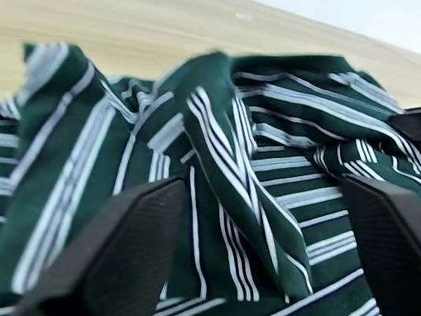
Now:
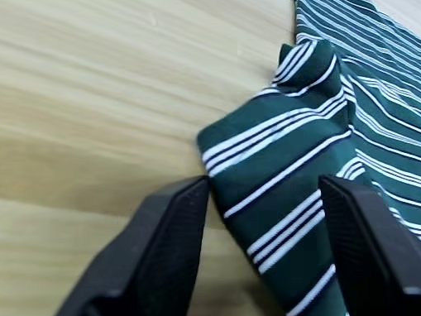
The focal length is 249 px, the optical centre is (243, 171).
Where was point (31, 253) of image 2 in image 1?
out of view
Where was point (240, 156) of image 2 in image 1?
moved
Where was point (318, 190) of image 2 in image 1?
moved
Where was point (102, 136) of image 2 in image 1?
out of view
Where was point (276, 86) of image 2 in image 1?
moved
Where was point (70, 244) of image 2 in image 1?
out of view
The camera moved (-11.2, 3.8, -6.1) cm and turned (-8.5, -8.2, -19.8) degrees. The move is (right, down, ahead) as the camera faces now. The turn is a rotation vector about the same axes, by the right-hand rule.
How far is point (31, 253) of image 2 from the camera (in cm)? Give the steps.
Match in image 1: out of view, so can't triangulate
Depth: about 7.8 cm
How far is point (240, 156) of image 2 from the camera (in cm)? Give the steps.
Match in image 1: it moved, so can't triangulate
Depth: about 11.1 cm
